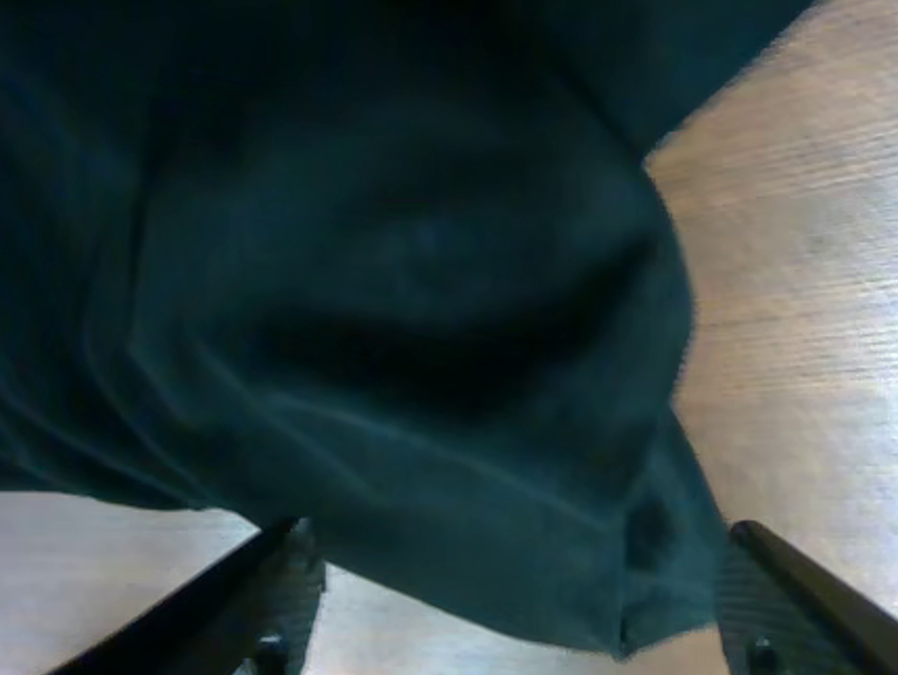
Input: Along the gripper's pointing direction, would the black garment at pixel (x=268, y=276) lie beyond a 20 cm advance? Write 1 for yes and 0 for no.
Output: 0
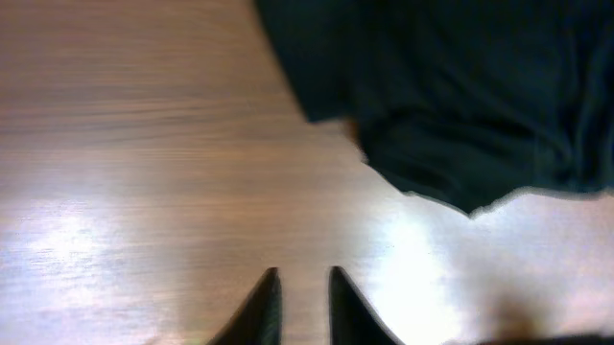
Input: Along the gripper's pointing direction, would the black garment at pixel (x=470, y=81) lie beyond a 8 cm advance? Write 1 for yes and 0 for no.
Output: 1
